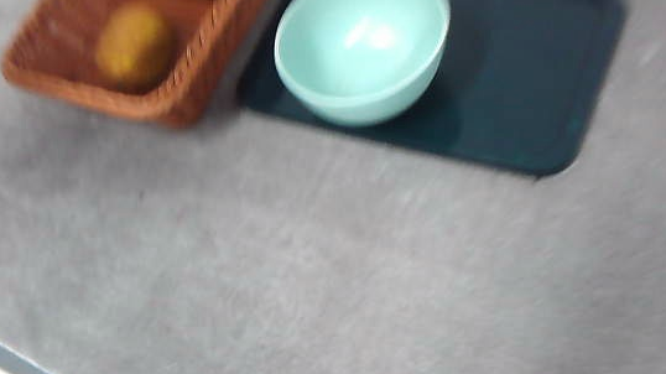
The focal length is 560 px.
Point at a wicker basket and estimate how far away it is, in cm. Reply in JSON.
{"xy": [186, 88], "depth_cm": 40.4}
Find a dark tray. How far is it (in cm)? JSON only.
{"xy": [526, 68], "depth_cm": 39.5}
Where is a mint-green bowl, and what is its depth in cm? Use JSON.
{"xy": [362, 41], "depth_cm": 43.1}
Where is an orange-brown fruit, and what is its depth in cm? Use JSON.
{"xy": [133, 43], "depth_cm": 43.9}
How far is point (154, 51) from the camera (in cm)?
44.5
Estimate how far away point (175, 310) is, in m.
0.405
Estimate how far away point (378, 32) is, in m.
0.426
